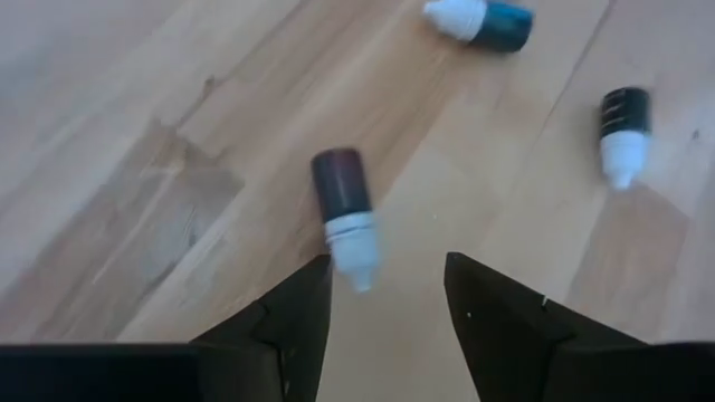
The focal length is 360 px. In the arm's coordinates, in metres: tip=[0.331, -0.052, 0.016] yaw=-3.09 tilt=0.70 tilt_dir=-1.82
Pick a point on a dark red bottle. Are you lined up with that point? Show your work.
Dark red bottle: at (342, 201)
Spot straight below the gripper: (374, 275)
Offset right in the picture ≈ -0.013 m
Offset up in the picture ≈ 0.025 m
Picture right, in the arm's axes = (cos(yaw), sin(yaw)) = (cos(-3.09), sin(-3.09)) = (-0.999, -0.052)
Picture up, in the arm's axes = (-sin(yaw), cos(yaw)) = (0.052, -0.999)
Move = offset right * picture right + offset up * picture up = -0.013 * (-0.999, -0.052) + 0.025 * (0.052, -0.999) = (0.014, -0.024) m
New position = tip + move = (0.331, -0.052) + (0.014, -0.024) = (0.345, -0.076) m
Distance to move = sqrt(0.014^2 + (-0.024)^2) = 0.028 m
Lined up (within 0.02 m)? 0.028 >= 0.02, so no
